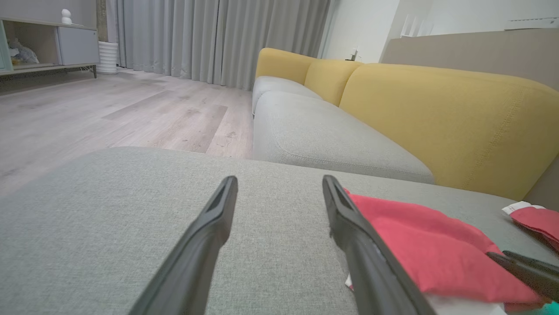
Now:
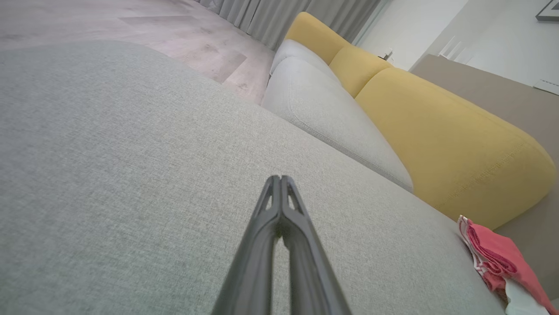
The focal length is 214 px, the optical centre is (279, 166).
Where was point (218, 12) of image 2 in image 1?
[190, 77]
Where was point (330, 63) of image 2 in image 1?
[304, 82]
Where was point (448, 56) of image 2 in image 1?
[410, 34]
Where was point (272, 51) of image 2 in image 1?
[249, 92]
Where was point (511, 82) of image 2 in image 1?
[481, 34]
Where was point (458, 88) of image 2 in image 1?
[433, 59]
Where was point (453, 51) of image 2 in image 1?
[413, 27]
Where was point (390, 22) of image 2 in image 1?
[344, 25]
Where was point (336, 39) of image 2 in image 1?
[302, 59]
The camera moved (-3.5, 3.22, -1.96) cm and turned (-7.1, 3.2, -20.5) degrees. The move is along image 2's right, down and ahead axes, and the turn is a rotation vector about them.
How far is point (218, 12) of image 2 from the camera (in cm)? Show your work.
Match in image 1: (190, 77)
Lens distortion: small
With the camera's turn undone = (190, 77) rotated by (7.1, -3.2, 20.5) degrees = (215, 11)
Disparity in x = 215 - 218 = -3 px, too small to triangulate
Estimated depth ≈ 300.2 cm
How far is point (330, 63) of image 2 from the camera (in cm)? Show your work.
Match in image 1: (304, 82)
Lens distortion: small
With the camera's turn undone = (304, 82) rotated by (7.1, -3.2, 20.5) degrees = (327, 64)
Disparity in x = 327 - 330 = -3 px, too small to triangulate
Estimated depth ≈ 254.0 cm
